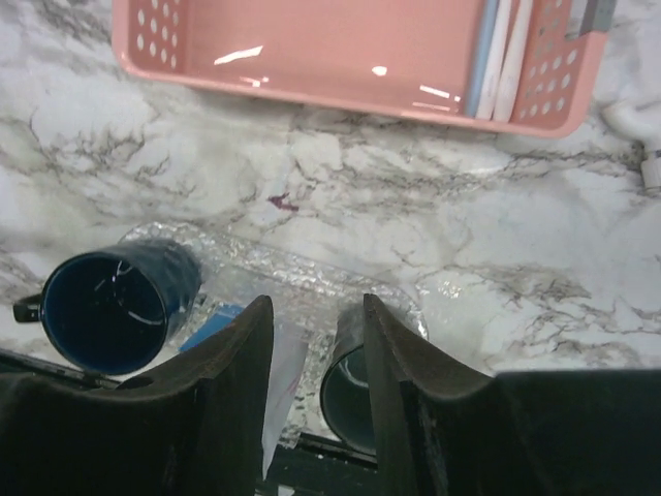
Sweeping across the picture rightward, which of the navy mug @ (x=111, y=305) or the blue tube @ (x=480, y=56) gets touched first?
A. the blue tube B. the navy mug
-> B. the navy mug
If y increases upward from the bottom of the image, is the y of the blue tube @ (x=480, y=56) minus the y of the navy mug @ (x=111, y=305) positive or negative?
A. negative B. positive
-> B. positive
If this photo were flipped left-to-right, would the blue tube @ (x=480, y=56) appear to the left or right of the navy mug @ (x=111, y=305)?
A. right B. left
-> B. left
